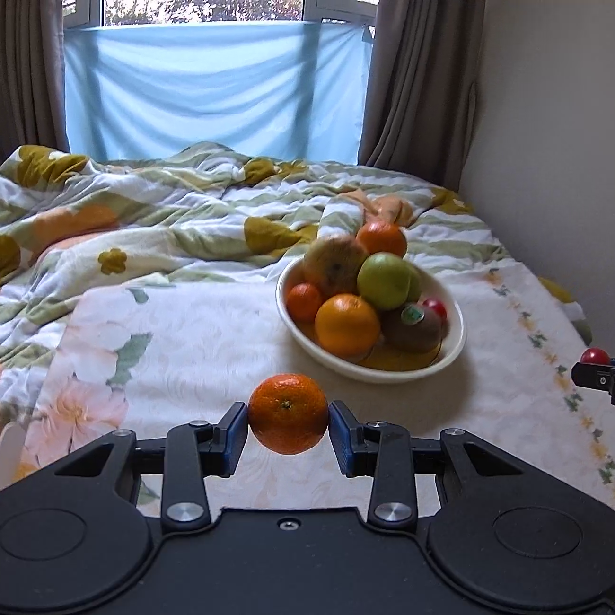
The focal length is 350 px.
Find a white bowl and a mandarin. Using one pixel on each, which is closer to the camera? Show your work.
White bowl: pixel (452, 344), depth ≈ 31.5 cm
Mandarin: pixel (287, 415), depth ≈ 12.9 cm
Comparison: 12.9 < 31.5
Answer: mandarin
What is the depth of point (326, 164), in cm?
120.5
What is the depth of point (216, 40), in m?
1.017
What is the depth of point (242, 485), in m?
0.236
